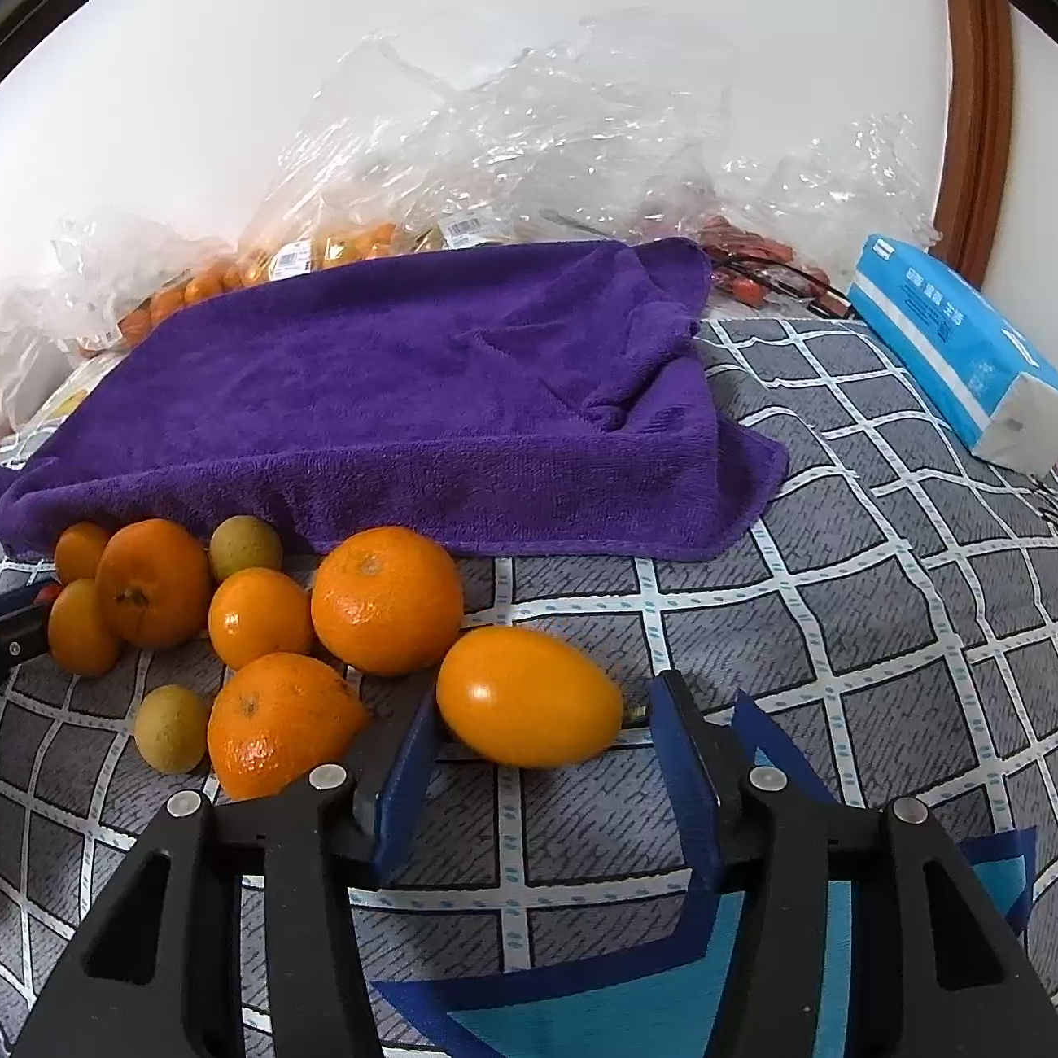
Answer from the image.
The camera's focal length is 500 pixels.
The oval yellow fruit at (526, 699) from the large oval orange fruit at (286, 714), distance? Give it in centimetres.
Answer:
Measured point to point, the oval yellow fruit at (526, 699) and the large oval orange fruit at (286, 714) are 5.1 centimetres apart.
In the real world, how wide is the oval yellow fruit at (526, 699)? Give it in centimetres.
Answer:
In reality, the oval yellow fruit at (526, 699) is 4.2 centimetres wide.
